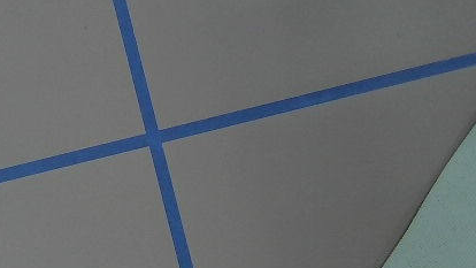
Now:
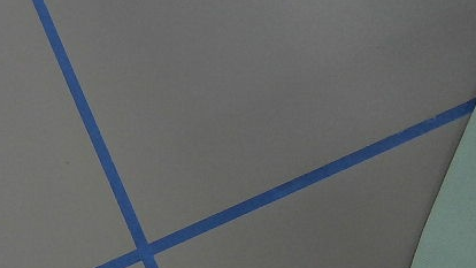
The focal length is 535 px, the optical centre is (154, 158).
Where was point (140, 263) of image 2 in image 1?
[147, 149]
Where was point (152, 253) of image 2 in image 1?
[160, 141]
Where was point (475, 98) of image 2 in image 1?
out of view
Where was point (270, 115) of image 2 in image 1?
[314, 16]
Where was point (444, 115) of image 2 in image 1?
out of view
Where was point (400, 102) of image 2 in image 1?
[455, 28]
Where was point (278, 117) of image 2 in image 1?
[322, 20]
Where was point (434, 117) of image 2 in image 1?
out of view
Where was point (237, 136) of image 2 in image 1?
[274, 32]
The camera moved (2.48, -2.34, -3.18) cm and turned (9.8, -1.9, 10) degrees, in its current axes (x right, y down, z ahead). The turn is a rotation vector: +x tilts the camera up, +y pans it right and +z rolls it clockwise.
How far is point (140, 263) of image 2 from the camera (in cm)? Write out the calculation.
In image 1: (147, 149)
Lens distortion: small
Without the rotation = (147, 149) rotated by (-9.8, 1.9, -10) degrees = (171, 241)
Shift in x = 171 - 140 = 31 px
Pixels from centre = 171 - 154 = 17 px
Depth = (focal length * move right - pixels from centre * move ahead) / shift = (535 * 2.48 - 17 * (-3.18)) / 31 = (1326.8 - (-54.06)) / 31 = 1380.86 / 31 = 44.5 cm
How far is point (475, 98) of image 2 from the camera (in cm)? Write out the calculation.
In image 1: out of view, so can't triangulate
Depth by eye ~ 45.7 cm
